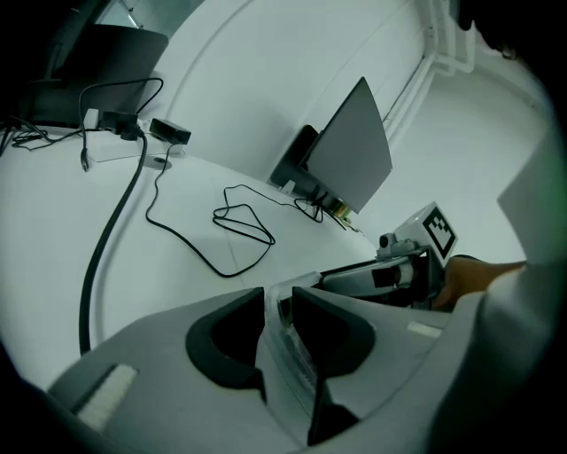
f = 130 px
Question: Tell me the distance between the camera and the dark screen @ column 350, row 146.
Answer: About 15.4 inches.

Question: How far away does point column 189, row 278 sit from the point where this was shot?
Answer: About 3.8 inches.

Question: what is distance of point column 266, row 136 to the camera
Answer: About 17.5 inches.

Question: Distance of point column 270, row 143 relative to the dark screen @ column 350, row 146?
Answer: About 11.5 inches.

Question: Estimate the distance between the camera and point column 223, row 164.
Answer: About 16.3 inches.

Question: Can you tell if point column 285, row 223 is more than 5 inches away from the camera?
Answer: Yes.

Question: Tell me the depth offset from point column 184, row 158 to point column 270, row 143.
Answer: About 7.8 inches.

